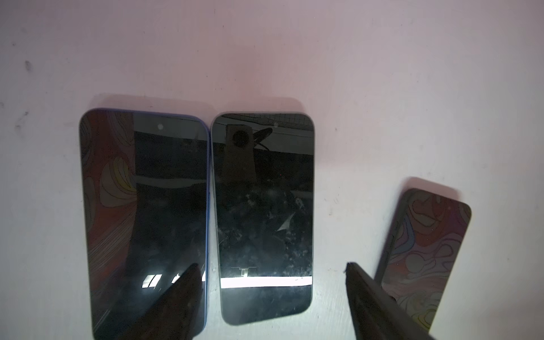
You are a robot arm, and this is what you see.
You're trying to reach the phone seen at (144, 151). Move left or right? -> left
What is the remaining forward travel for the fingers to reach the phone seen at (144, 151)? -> about 49 millimetres
